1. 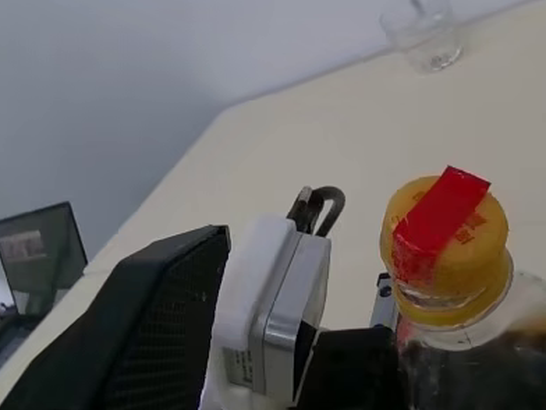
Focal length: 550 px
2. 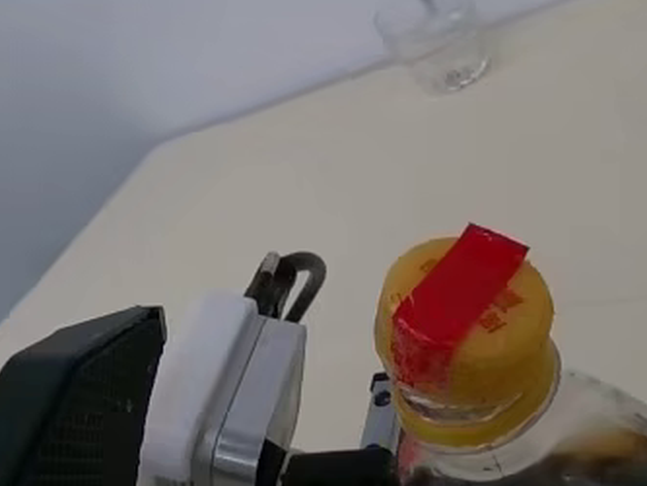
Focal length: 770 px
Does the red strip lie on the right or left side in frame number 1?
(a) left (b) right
b
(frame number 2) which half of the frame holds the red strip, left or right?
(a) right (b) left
a
